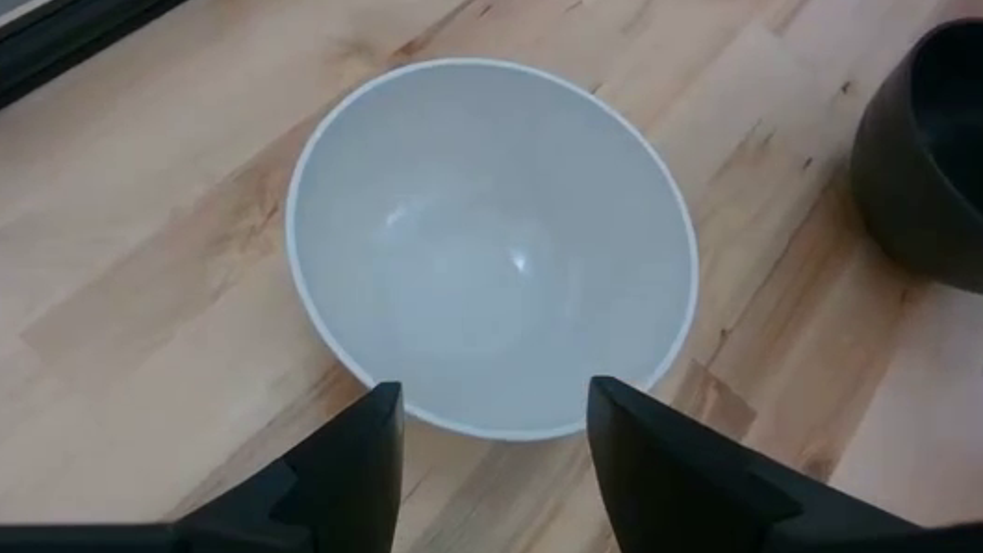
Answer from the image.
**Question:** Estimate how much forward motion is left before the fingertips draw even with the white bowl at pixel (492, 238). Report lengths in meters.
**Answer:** Still 0.181 meters.

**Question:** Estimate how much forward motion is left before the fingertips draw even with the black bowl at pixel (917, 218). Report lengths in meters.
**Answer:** Still 0.181 meters.

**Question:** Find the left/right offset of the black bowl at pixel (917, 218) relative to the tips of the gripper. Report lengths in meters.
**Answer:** That's 0.215 meters right.

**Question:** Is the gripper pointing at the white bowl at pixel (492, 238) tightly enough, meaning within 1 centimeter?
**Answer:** no

